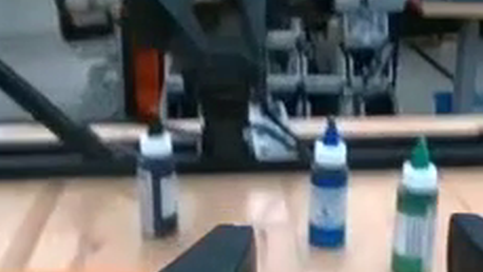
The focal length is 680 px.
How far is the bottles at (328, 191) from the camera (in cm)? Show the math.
Real span ≈ 11.5 cm
Opposite edges: (326, 247), (331, 119)
Span in the image = √((331 − 326)² + (247 − 119)²) = 128 px
Depth = focal length × real span / span in the image = 680 × 11.5 / 128 = 61.1 cm
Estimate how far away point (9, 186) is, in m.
0.72
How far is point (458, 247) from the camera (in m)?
0.10
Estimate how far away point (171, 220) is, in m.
0.62
